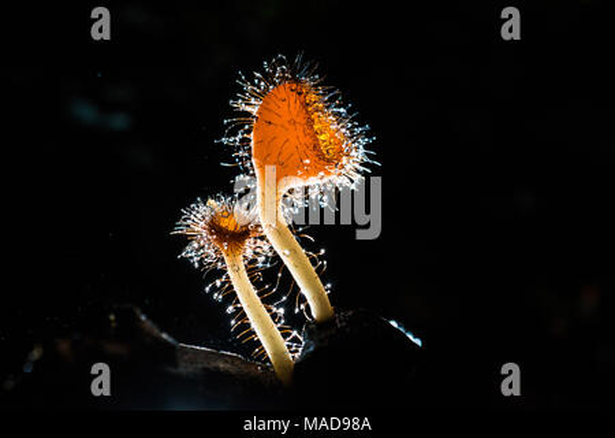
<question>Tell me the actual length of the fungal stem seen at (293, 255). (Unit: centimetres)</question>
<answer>1.6</answer>
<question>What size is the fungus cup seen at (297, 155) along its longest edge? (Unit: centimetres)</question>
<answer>3.0</answer>
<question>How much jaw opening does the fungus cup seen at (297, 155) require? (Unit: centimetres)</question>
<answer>1.4</answer>
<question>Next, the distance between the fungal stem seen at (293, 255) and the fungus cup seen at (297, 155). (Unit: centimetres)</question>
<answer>1.1</answer>
